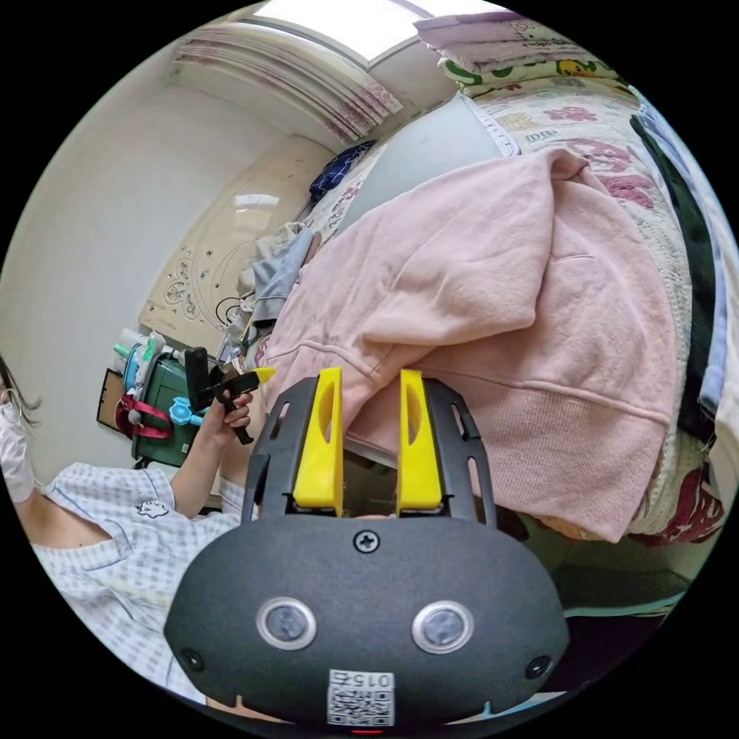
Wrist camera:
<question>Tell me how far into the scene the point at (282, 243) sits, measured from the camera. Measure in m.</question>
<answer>1.35</answer>
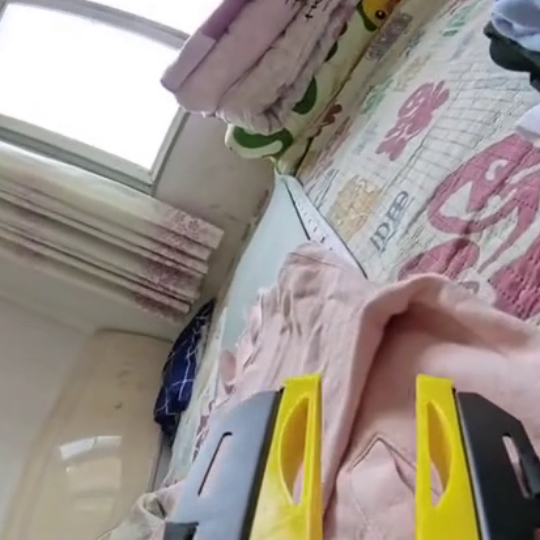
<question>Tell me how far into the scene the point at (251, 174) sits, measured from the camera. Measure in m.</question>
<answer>2.84</answer>
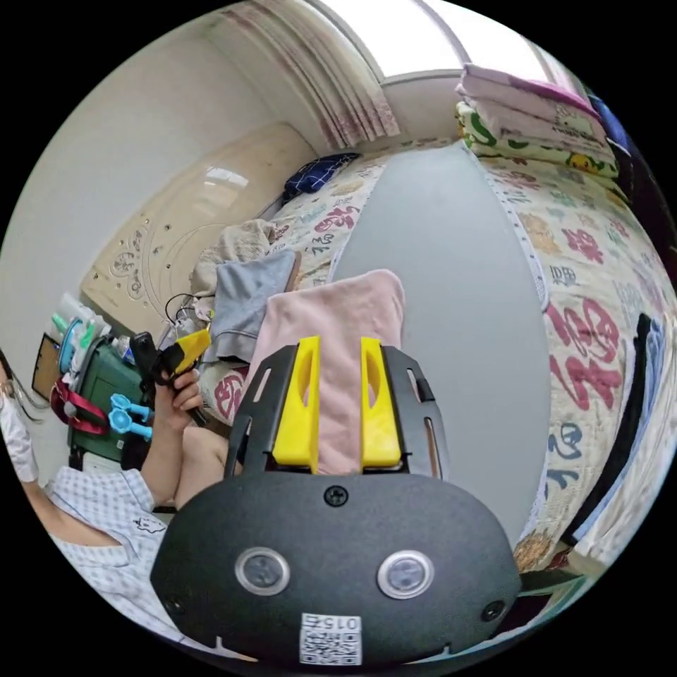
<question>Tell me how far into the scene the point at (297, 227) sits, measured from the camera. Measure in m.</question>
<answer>1.22</answer>
